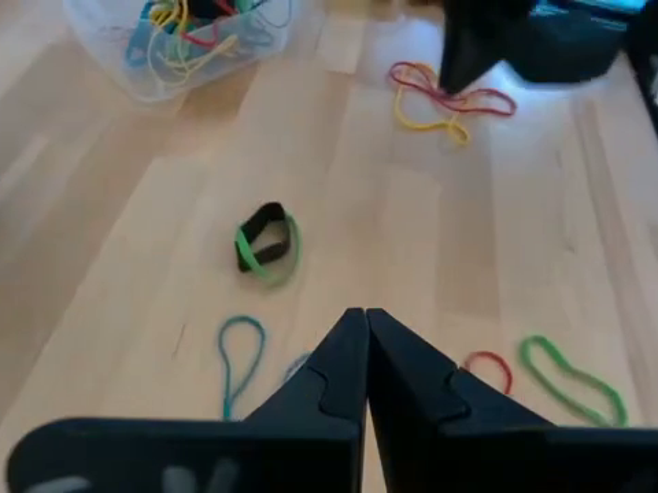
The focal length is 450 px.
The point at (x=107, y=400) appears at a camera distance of 242 millimeters.
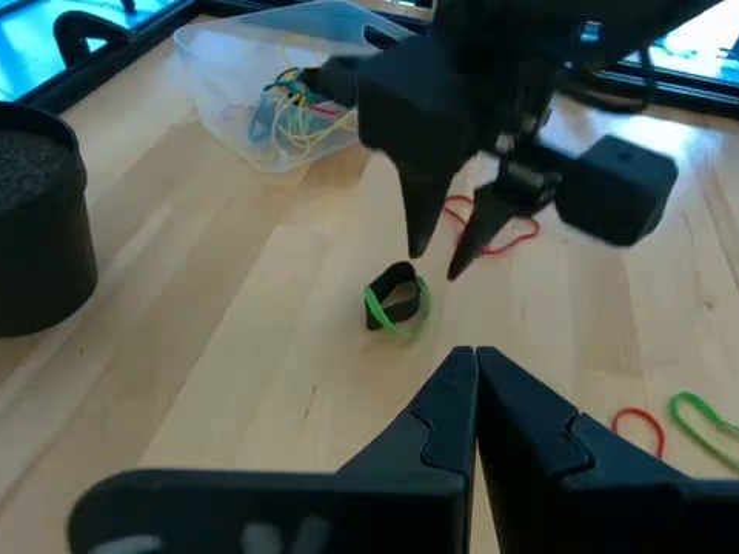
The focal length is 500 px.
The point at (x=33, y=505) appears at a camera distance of 250 millimeters.
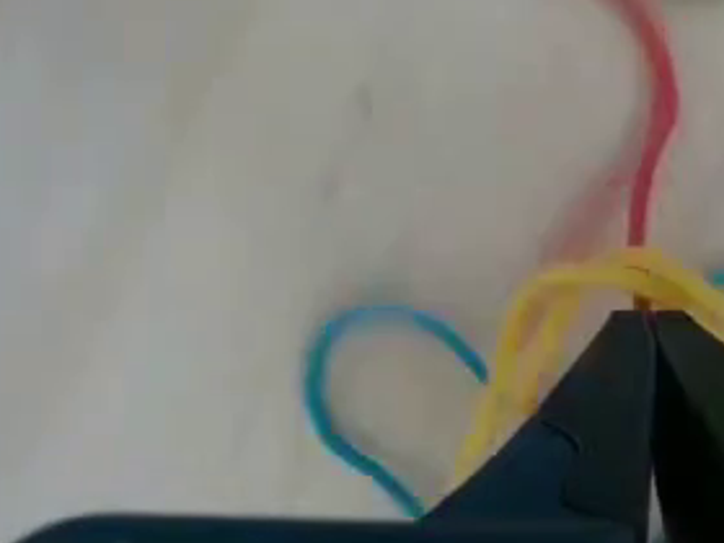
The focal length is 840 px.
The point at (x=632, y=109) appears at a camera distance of 144 millimeters.
